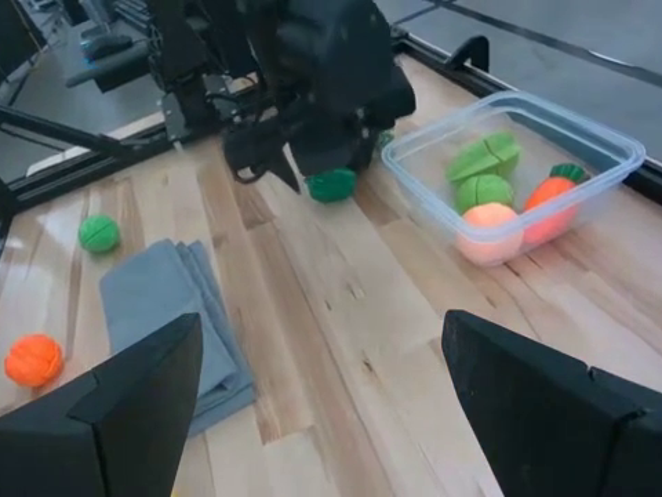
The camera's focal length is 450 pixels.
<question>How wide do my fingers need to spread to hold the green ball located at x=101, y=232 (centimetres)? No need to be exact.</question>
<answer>Around 5cm, I'd say.</answer>
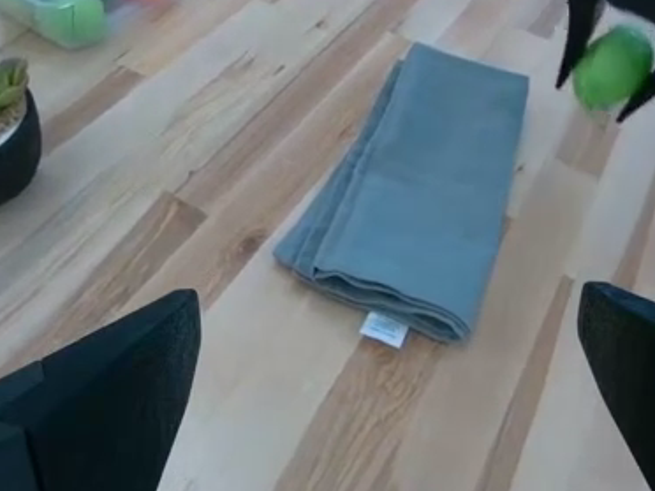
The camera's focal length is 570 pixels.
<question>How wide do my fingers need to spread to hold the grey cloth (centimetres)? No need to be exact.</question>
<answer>Around 12cm, I'd say.</answer>
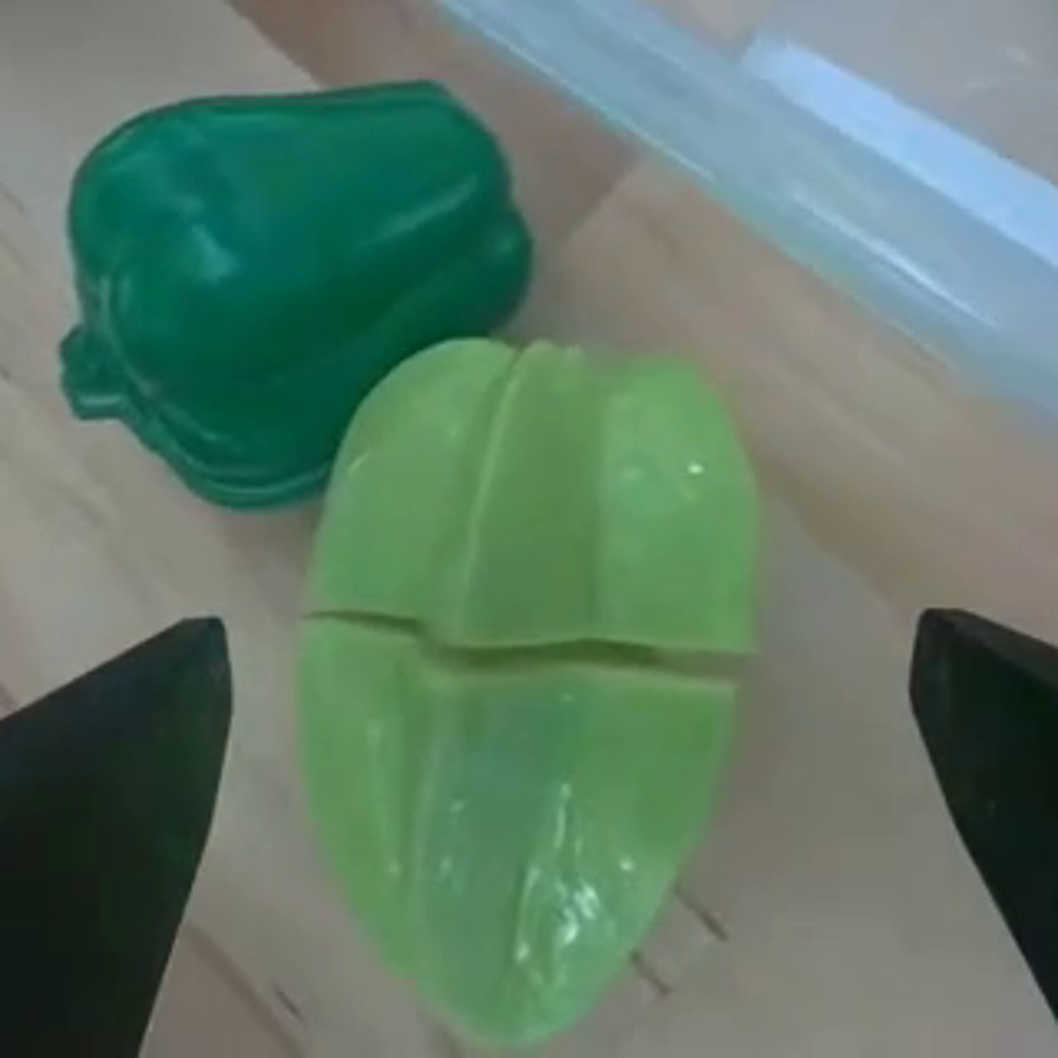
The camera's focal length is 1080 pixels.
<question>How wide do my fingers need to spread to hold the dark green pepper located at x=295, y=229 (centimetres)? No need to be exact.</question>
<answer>Around 5cm, I'd say.</answer>
